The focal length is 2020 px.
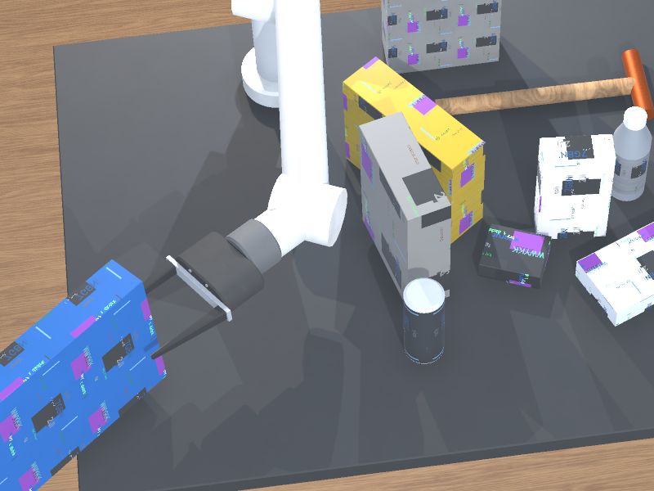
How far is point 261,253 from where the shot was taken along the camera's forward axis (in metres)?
2.597

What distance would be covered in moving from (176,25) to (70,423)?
1.741 metres

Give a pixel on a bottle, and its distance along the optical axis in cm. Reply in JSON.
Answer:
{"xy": [631, 155], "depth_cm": 270.4}

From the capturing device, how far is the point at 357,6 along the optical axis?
4.140m

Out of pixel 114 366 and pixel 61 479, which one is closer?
pixel 114 366

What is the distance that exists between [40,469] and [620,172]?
87.4 cm

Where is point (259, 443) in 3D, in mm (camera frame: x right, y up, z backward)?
(-87, -255, -2603)

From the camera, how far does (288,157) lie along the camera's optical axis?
2.656 metres

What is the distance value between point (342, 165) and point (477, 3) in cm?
29.4

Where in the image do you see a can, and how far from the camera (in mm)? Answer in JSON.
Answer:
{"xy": [423, 320], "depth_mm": 2566}

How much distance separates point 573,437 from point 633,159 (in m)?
0.393

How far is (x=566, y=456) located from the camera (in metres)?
3.544

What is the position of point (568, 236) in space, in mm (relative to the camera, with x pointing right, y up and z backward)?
(330, 13, -2756)

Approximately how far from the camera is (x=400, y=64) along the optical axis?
2915 millimetres

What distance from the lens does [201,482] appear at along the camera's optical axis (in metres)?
2.575

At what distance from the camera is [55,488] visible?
354.9cm

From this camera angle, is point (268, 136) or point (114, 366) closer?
point (114, 366)

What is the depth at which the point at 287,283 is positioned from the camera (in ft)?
8.985

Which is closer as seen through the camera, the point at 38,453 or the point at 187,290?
the point at 38,453
